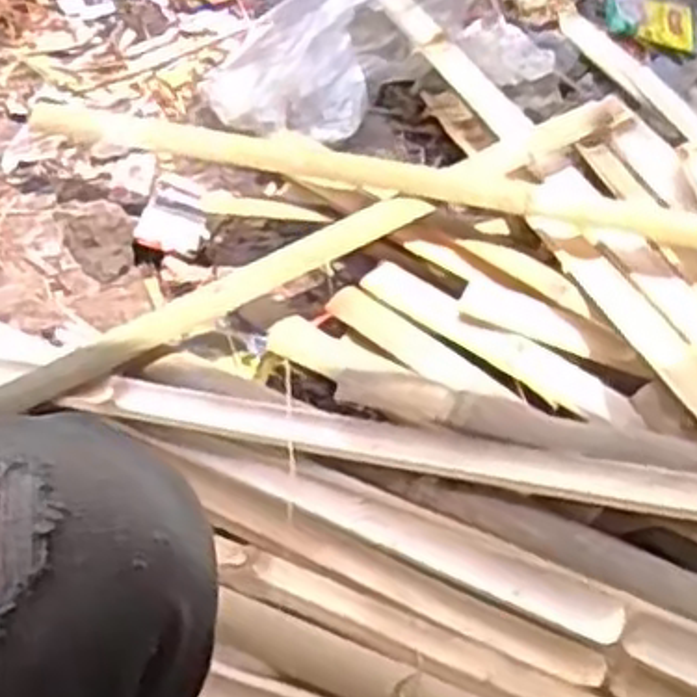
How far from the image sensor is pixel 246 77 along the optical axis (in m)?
1.18

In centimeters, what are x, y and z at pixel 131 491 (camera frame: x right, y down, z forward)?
(-7.2, 4.8, 37.2)

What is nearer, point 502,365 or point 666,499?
point 666,499

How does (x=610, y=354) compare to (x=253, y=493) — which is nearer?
(x=253, y=493)

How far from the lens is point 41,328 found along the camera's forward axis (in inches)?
39.22

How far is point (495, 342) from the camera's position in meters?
0.98

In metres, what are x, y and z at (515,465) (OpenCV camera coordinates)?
(0.123, 0.086, 0.850)

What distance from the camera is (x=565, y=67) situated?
52.36 inches

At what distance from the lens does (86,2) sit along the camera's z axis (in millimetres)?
1294

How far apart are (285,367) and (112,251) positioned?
0.712 ft

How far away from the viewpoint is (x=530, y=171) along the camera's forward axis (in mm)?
1056

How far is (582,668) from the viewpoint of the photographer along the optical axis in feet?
2.55

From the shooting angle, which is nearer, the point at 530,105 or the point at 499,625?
the point at 499,625

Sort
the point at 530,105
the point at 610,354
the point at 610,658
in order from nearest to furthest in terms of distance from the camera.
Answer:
the point at 610,658 → the point at 610,354 → the point at 530,105

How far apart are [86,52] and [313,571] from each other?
2.287ft

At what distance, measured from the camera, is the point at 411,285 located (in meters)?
1.02

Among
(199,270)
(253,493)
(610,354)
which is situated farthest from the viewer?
(199,270)

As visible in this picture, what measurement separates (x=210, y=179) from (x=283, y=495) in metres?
0.40

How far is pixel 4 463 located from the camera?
0.36m

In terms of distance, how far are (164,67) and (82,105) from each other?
4.37 inches

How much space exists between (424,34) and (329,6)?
0.355 feet

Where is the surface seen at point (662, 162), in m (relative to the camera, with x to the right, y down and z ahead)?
(0.297, -0.177, 1.099)

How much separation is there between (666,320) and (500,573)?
0.939ft
